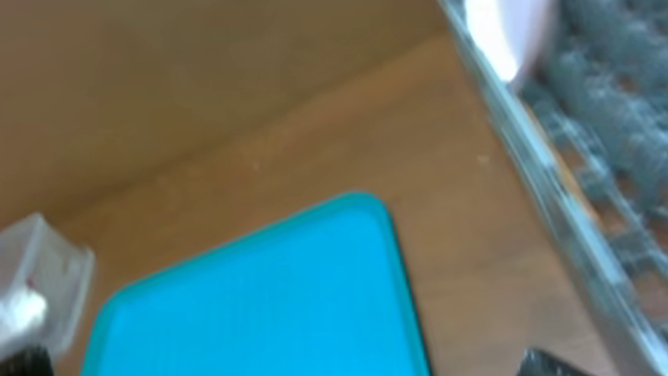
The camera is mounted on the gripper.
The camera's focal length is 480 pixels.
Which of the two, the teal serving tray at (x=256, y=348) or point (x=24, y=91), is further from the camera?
Point (x=24, y=91) is more distant.
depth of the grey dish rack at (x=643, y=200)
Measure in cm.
Around 38.8 centimeters.
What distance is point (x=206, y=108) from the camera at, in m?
About 0.728 meters.
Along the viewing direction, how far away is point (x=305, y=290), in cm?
It's about 49.8 centimeters away.
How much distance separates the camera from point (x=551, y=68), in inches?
Approximately 18.6 inches.
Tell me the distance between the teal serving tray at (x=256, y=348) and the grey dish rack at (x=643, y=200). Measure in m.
roughly 0.359 meters
